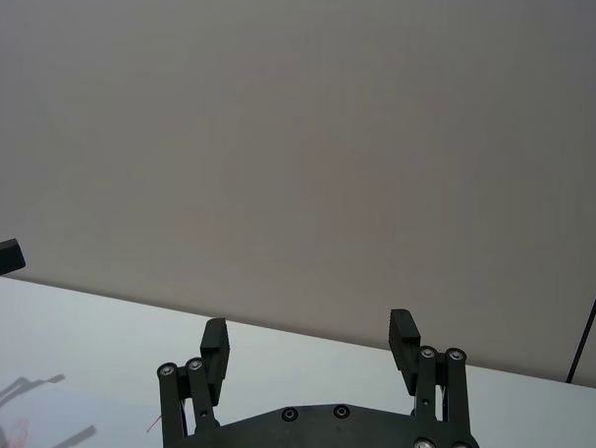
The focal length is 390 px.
Operator: What depth would a depth sensor at the camera report for pixel [147, 79]?
Robot: 15.7 inches
Operator: distance from camera to pixel [130, 60]?
Robot: 15.5 inches
Operator: How far do you reckon pixel [356, 46] is from pixel [102, 83]?
Robot: 10.6 inches
Operator: Where along the depth axis is pixel [356, 46], counting from the camera?
Robot: 13.7 inches
Operator: depth of pixel [428, 245]
Robot: 15.8 inches
Operator: If I drew a straight line from pixel [130, 60] to pixel [428, 245], how long would it be?
Robot: 14.2 inches
Operator: How far away does pixel [102, 83] sit from the point where this was shot?
Robot: 16.2 inches
Operator: how far between pixel [145, 133] and pixel [132, 292]
Robot: 8.3 inches
